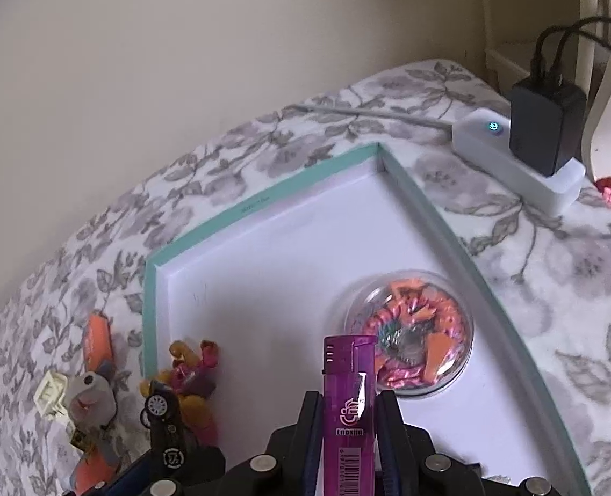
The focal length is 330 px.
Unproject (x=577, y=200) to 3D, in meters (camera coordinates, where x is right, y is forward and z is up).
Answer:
(0.210, 0.196, 0.051)

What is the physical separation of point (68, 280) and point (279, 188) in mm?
375

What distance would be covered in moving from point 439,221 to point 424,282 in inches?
1.82

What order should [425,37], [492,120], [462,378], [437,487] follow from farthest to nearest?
[425,37]
[492,120]
[462,378]
[437,487]

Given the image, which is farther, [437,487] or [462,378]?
[462,378]

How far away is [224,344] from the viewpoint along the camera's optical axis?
228 mm

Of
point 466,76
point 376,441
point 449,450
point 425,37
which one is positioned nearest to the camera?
point 376,441

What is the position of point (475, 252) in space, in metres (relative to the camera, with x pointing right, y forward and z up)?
(0.114, 0.203, 0.000)

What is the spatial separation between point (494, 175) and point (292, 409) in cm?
23.3

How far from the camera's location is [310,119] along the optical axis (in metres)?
0.376

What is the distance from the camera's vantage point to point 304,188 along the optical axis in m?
0.276

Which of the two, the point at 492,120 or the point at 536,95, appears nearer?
the point at 536,95

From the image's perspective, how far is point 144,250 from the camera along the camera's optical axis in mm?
346

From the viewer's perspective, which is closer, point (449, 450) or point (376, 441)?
point (376, 441)

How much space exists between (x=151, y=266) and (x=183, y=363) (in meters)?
0.114

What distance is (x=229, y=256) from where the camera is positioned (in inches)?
10.99

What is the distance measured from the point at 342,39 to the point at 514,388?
442 mm

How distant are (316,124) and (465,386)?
311 mm

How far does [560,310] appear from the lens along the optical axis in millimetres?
157

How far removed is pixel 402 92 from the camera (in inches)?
14.04

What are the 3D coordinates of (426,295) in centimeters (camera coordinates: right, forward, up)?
(6.5, 16.9, -2.4)

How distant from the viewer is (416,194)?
22.2 cm

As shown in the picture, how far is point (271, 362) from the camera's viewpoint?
0.206 meters
